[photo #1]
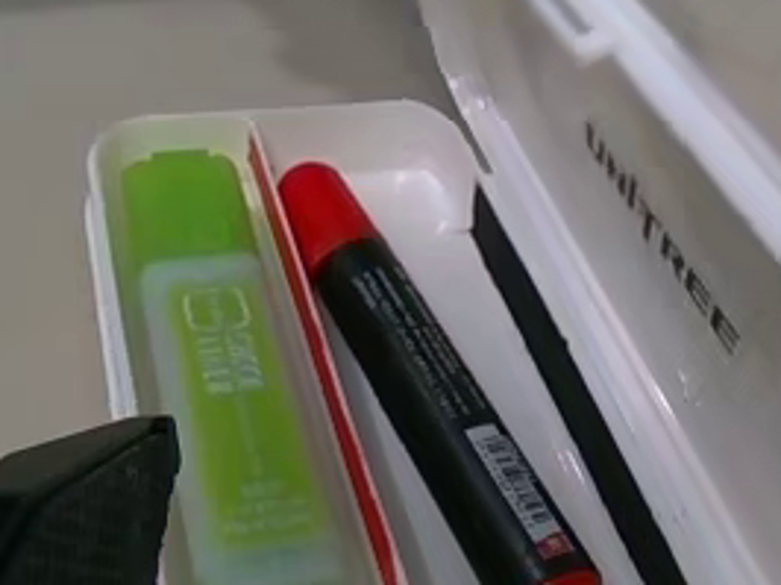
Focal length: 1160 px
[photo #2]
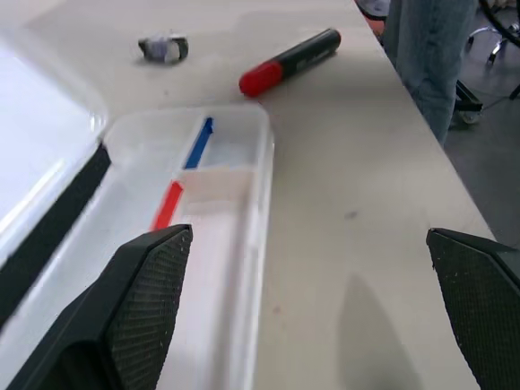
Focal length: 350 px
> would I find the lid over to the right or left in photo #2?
Left.
